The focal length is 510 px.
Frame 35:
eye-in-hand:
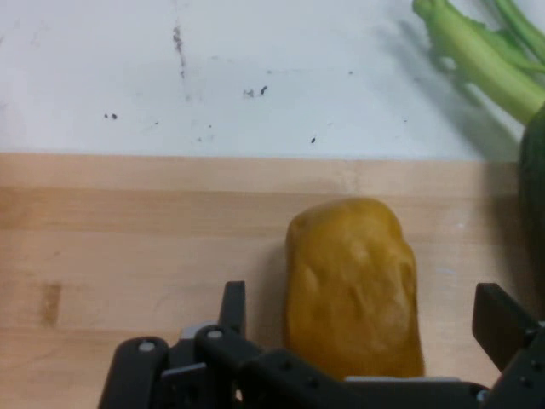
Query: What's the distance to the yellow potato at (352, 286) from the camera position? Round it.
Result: Around 8 inches.
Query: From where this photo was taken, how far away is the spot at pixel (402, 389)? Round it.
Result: Around 4 inches.
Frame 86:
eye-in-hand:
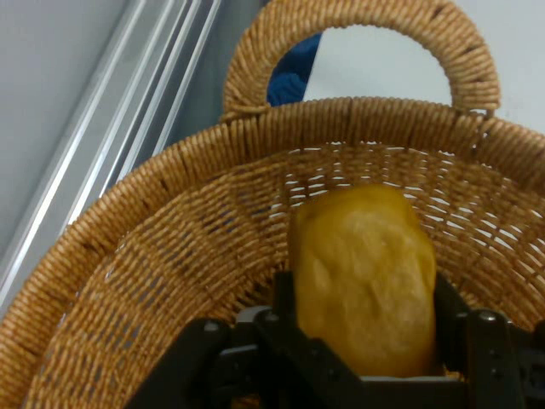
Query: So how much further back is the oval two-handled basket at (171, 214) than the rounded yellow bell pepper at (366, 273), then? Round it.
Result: Around 3 inches.
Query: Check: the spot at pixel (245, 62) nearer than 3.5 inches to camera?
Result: No.
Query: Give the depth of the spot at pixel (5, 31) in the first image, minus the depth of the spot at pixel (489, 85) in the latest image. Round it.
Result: 6 inches.
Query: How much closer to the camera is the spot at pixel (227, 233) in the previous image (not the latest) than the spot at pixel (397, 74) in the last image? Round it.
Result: 3 inches.
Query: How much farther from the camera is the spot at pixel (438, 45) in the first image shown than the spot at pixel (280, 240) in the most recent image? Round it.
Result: 2 inches.
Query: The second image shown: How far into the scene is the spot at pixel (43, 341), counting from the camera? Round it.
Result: Around 8 inches.
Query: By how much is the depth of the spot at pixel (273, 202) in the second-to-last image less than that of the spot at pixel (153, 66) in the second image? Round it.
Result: 7 inches.
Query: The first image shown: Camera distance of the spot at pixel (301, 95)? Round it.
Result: Around 12 inches.
